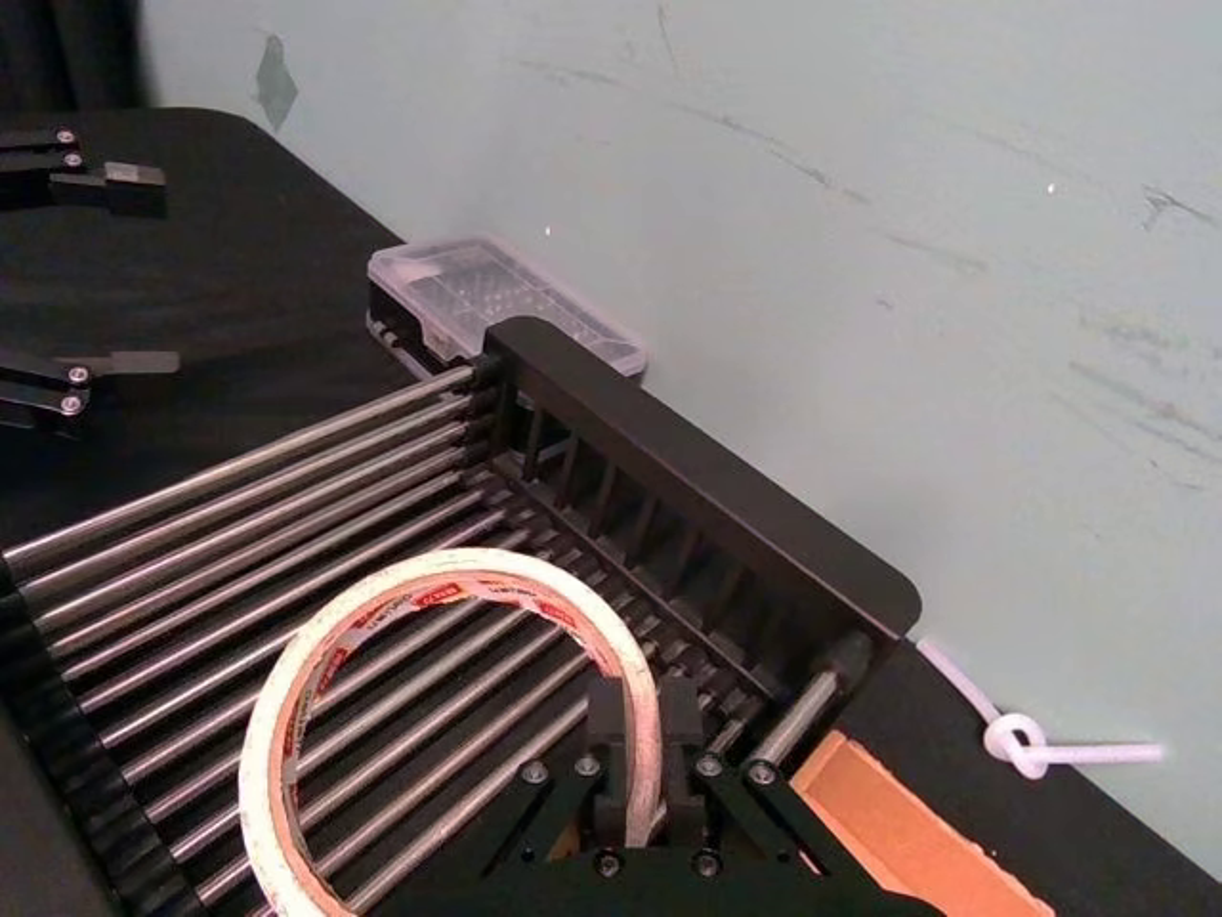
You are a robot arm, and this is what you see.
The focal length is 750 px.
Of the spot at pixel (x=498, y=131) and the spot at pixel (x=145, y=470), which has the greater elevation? The spot at pixel (x=498, y=131).
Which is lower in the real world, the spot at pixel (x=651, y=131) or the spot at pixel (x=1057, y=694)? The spot at pixel (x=1057, y=694).
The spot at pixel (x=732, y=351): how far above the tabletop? 78 millimeters.
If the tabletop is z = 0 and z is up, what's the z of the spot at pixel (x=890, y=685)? 0 millimeters.
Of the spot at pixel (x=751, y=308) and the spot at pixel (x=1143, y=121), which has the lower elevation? The spot at pixel (x=751, y=308).
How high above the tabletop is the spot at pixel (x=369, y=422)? 68 millimeters.
